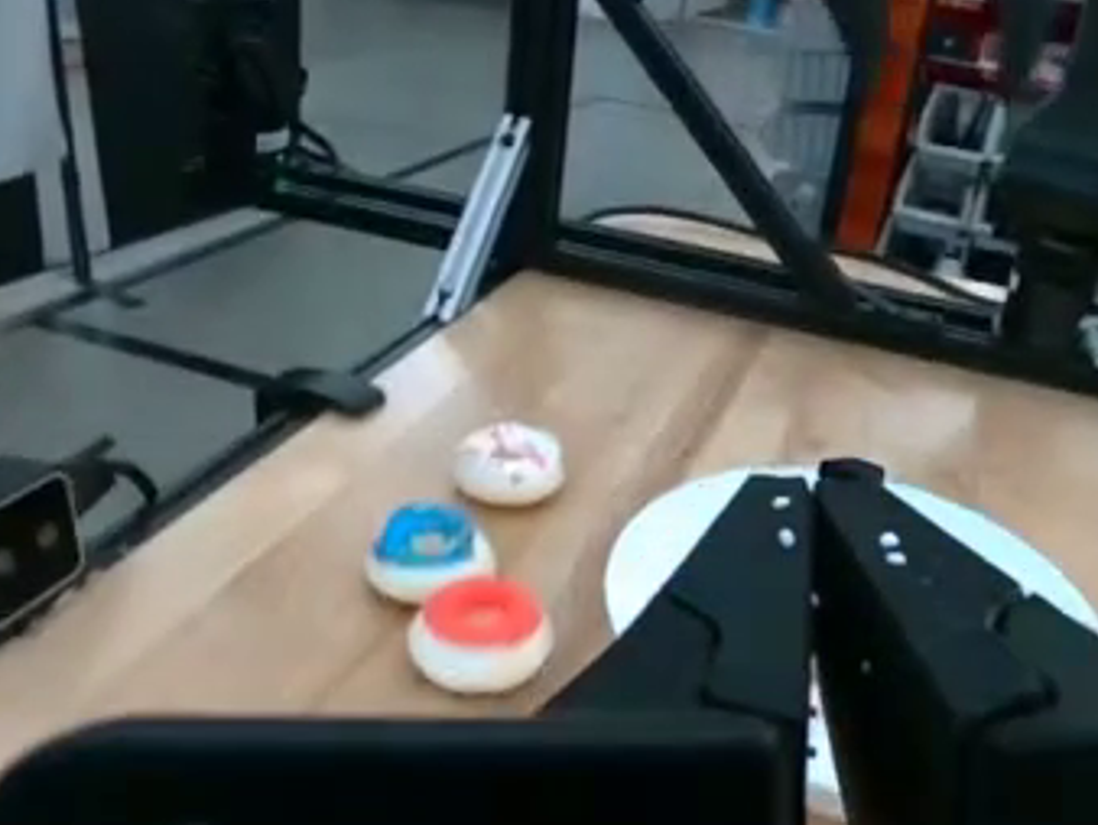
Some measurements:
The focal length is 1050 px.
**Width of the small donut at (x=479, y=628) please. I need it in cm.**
I'd say 4.8 centimetres.

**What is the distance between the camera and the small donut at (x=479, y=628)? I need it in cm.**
Estimated at 36.8 centimetres.

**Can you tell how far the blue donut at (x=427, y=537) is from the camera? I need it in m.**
I'd say 0.415 metres.

